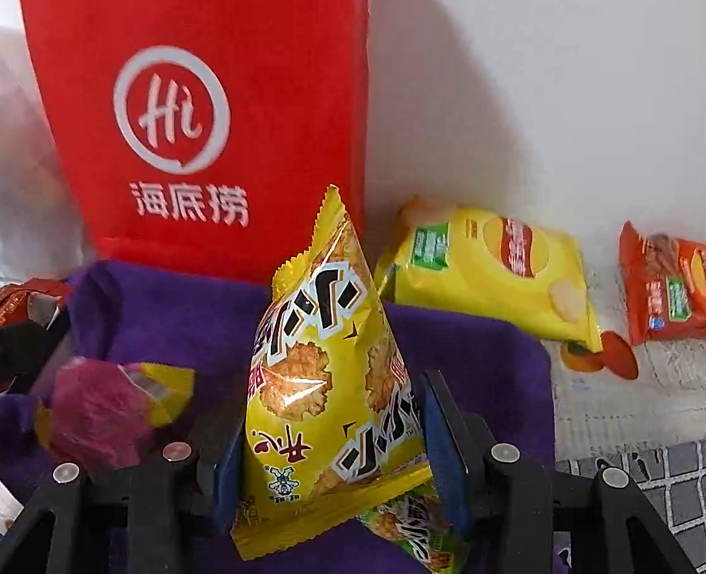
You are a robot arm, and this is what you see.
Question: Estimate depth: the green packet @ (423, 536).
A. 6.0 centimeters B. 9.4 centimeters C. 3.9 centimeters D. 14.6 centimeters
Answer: D.

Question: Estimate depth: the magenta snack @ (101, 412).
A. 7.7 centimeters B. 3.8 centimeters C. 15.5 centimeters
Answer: C.

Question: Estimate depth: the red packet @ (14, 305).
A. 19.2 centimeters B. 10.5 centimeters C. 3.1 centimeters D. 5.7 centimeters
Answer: B.

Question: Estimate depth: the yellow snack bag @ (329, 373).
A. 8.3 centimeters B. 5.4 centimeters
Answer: A.

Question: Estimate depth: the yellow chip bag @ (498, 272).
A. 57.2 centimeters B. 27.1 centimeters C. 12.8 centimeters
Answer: B.

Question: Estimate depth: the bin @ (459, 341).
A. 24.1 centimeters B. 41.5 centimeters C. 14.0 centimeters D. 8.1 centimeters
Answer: A.

